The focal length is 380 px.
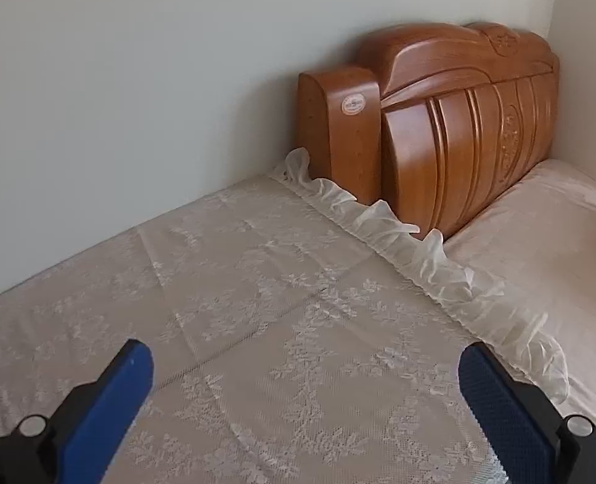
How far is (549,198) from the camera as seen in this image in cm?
123.3

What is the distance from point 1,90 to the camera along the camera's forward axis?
1.145 ft

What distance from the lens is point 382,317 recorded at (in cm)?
45.4

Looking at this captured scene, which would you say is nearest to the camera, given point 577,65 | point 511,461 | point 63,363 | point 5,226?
point 511,461

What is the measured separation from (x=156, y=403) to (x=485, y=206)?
113.7cm

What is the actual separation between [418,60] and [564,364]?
0.621 metres

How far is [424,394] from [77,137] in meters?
0.552

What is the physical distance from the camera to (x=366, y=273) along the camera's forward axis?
0.508 m

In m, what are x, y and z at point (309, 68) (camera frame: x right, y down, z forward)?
(0.019, -0.318, 0.646)

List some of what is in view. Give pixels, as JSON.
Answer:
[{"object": "lace cloth", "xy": [251, 337]}]

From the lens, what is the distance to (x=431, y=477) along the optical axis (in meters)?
0.301

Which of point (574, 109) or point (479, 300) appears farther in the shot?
point (574, 109)

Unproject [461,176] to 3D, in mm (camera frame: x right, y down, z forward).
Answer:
(415, -167, 894)

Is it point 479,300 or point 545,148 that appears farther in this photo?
point 545,148

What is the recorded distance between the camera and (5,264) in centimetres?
45.5

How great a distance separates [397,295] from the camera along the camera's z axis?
481 mm

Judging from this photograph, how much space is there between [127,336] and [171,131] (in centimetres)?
31.5

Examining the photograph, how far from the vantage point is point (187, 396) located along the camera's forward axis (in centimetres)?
36.7
